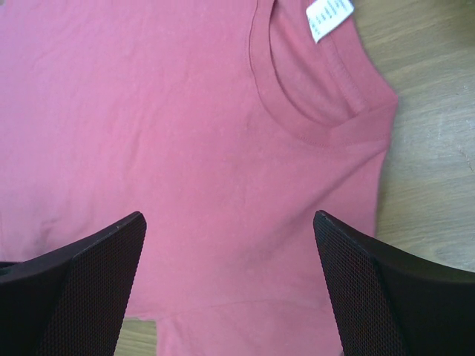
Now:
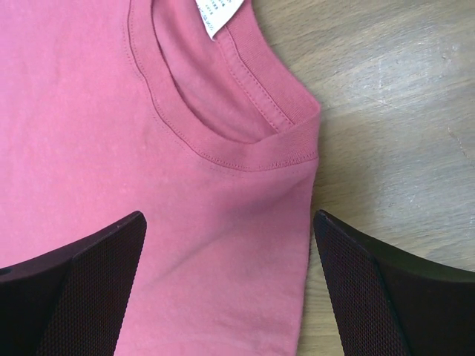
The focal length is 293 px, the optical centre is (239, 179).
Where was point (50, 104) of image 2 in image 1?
[176, 97]
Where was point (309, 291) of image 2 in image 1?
hidden
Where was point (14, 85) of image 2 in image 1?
[152, 84]
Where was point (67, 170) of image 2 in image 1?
[180, 147]
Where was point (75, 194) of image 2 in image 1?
[183, 167]
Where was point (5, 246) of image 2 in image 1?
[119, 209]
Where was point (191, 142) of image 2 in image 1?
[285, 125]
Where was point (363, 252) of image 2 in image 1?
on the gripper
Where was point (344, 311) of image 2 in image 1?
on the gripper
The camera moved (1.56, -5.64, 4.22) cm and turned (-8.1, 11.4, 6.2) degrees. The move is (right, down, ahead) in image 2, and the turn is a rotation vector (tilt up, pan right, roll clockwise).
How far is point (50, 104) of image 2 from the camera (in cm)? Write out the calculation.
Same point in image 1: (176, 97)
Lens distortion: small
Without the rotation = (176, 97) rotated by (8.1, -11.4, -6.2) degrees = (94, 54)
Parallax in y = 54 − 104 = -50 px
Pixels from centre = 54 − 179 = -125 px
Depth = (focal length × move down − pixels from centre × move ahead) / parallax = (293 × (-5.64) − (-125) × 4.22) / (-50) = (-1652.52 − (-527.5)) / (-50) = -1125.02 / (-50) = 22.5 cm
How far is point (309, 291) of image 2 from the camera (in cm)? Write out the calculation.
Same point in image 1: hidden, so can't triangulate
Estimated depth ≈ 18.9 cm
